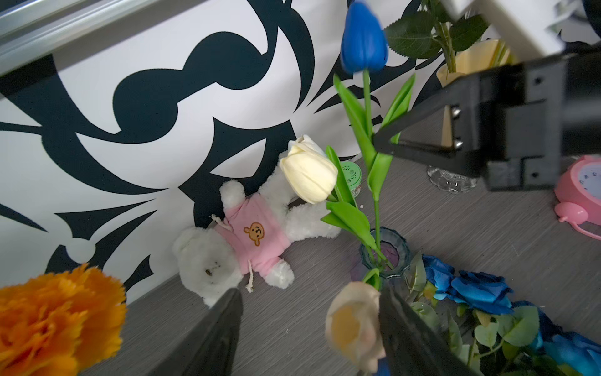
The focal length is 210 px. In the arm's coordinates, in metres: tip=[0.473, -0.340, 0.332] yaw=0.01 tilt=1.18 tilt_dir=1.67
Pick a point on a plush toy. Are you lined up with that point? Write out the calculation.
Plush toy: pixel (236, 248)
Where the gripper would land if lowered vertically: (349, 348)
Gap right in the image ≈ -0.179 m
Gap up in the image ≈ 0.134 m
Image right, in the arm's axes = (cos(yaw), sin(yaw)) = (cos(0.01), sin(0.01)) = (1.000, 0.010)
Image up, in the arm's axes = (-sin(yaw), cos(yaw)) = (-0.010, 1.000)
Move = gap right × image right + gap up × image up = -0.179 × (1.000, 0.010) + 0.134 × (-0.010, 1.000) = (-0.180, 0.132) m
New position = tip + move = (0.473, -0.340) + (-0.180, 0.132) = (0.293, -0.208) m
Distance to move = √((-0.180)² + 0.132²) = 0.223 m
Lined up (within 0.02 m)? 0.223 ≥ 0.02, so no
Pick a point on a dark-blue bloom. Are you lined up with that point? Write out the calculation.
Dark-blue bloom: pixel (439, 272)
Where the gripper would land if lowered vertically: (349, 348)
Gap right in the image ≈ 0.147 m
Gap up in the image ≈ 0.081 m
Image right, in the arm's axes = (cos(yaw), sin(yaw)) = (cos(0.01), sin(0.01)) = (1.000, 0.010)
Image up, in the arm's axes = (-sin(yaw), cos(yaw)) = (-0.010, 1.000)
Move = gap right × image right + gap up × image up = 0.147 × (1.000, 0.010) + 0.081 × (-0.010, 1.000) = (0.146, 0.082) m
New position = tip + move = (0.473, -0.340) + (0.146, 0.082) = (0.619, -0.258) m
Distance to move = √(0.146² + 0.082²) = 0.167 m
Lined up (within 0.02 m)? 0.167 ≥ 0.02, so no
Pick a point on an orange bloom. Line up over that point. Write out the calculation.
Orange bloom: pixel (63, 312)
Where the gripper would land if lowered vertically: (349, 348)
Gap right in the image ≈ -0.132 m
Gap up in the image ≈ -0.001 m
Image right, in the arm's axes = (cos(yaw), sin(yaw)) = (cos(0.01), sin(0.01)) = (1.000, 0.010)
Image up, in the arm's axes = (-sin(yaw), cos(yaw)) = (-0.010, 1.000)
Move = gap right × image right + gap up × image up = -0.132 × (1.000, 0.010) + (-0.001) × (-0.010, 1.000) = (-0.132, -0.002) m
New position = tip + move = (0.473, -0.340) + (-0.132, -0.002) = (0.341, -0.342) m
Distance to move = √((-0.132)² + (-0.002)²) = 0.132 m
Lined up to begin with (within 0.02 m)? 0.132 ≥ 0.02, so no
